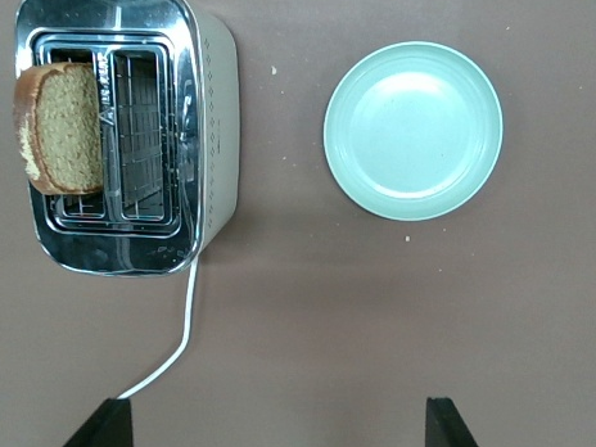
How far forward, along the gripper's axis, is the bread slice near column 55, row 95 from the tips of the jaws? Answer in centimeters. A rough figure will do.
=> The bread slice near column 55, row 95 is 23cm ahead.
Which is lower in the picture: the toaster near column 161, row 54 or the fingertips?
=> In the picture, the fingertips appear lower than the toaster near column 161, row 54.
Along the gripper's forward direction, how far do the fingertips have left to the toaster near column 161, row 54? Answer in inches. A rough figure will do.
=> 10in from the fingertips.
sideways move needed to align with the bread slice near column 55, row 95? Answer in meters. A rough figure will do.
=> For the bread slice near column 55, row 95: 0.19m to the left.
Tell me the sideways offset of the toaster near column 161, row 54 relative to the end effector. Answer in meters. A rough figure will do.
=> My estimate is 0.11m to the left.
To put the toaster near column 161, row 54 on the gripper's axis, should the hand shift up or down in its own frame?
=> In the tool frame, the vertical direction toward the toaster near column 161, row 54 is up.
